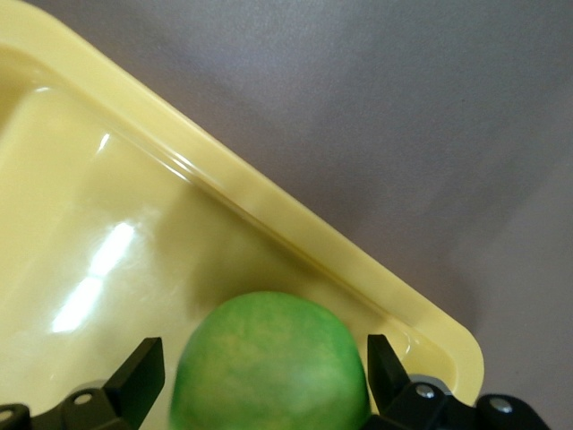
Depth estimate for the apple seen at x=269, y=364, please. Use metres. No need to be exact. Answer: 0.12 metres
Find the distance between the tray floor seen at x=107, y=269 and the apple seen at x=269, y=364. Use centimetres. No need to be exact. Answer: 9 centimetres
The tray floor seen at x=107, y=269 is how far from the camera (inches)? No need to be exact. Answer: 6 inches
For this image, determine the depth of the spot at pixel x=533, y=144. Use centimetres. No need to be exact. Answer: 16 centimetres
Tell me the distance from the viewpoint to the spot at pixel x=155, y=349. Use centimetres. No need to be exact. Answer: 14 centimetres
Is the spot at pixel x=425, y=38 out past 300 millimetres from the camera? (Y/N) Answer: N
